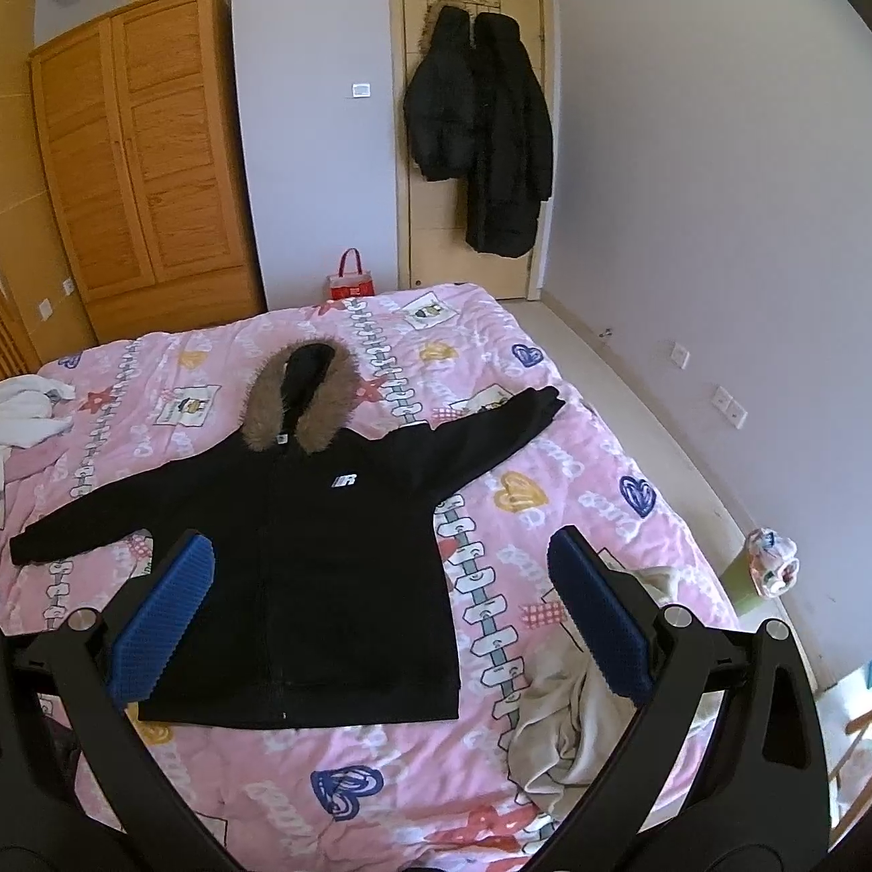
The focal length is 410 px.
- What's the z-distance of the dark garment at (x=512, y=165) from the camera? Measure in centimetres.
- 174.1 cm
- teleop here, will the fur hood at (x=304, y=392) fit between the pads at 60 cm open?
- yes
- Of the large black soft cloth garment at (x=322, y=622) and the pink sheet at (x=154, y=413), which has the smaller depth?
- the large black soft cloth garment
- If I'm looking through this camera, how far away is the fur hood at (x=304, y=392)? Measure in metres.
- 1.065 m
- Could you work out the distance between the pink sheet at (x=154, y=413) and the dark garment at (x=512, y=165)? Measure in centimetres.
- 196.3 cm
